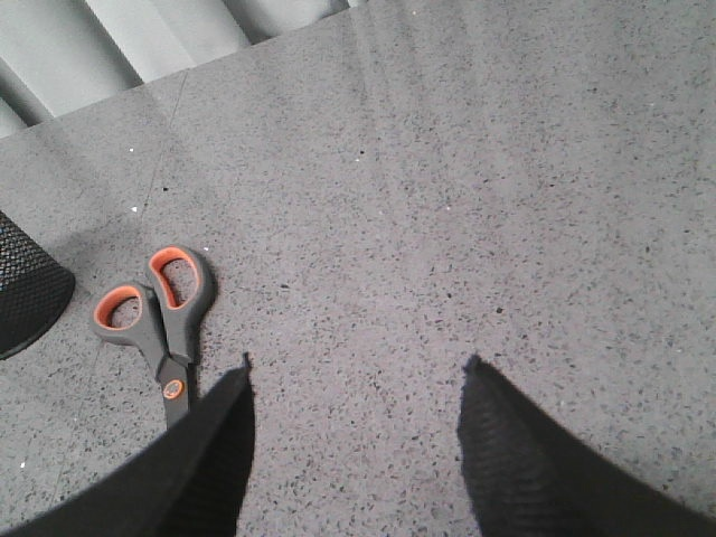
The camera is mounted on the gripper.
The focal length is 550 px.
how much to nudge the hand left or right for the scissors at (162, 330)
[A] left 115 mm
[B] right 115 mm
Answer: A
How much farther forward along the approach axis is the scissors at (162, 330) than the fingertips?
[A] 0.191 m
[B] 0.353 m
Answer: A
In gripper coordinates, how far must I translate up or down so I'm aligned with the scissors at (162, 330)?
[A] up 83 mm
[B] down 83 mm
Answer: B
